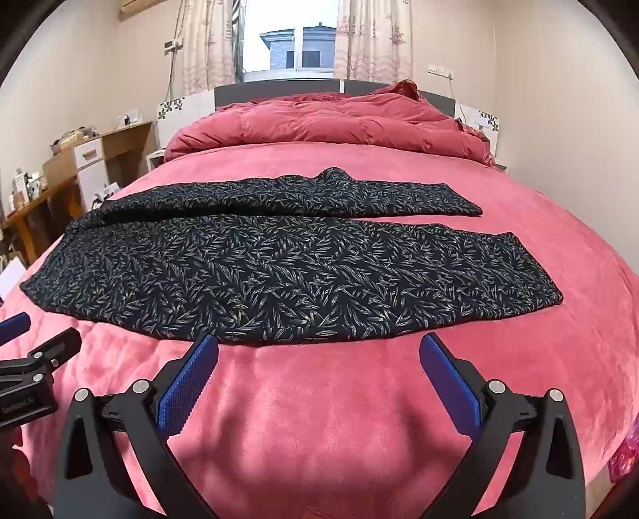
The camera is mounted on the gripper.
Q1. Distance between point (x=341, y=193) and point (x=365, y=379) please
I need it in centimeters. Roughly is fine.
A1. I get 32 cm.

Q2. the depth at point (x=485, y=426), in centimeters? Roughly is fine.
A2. Looks like 5 cm.

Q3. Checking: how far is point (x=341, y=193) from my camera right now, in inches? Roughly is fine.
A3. I'd estimate 16 in.

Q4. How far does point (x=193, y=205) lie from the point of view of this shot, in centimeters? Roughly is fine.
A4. That's 37 cm.

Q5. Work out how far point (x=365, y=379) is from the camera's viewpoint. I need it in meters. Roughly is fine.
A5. About 0.17 m from the camera.

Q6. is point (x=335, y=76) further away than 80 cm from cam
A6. yep

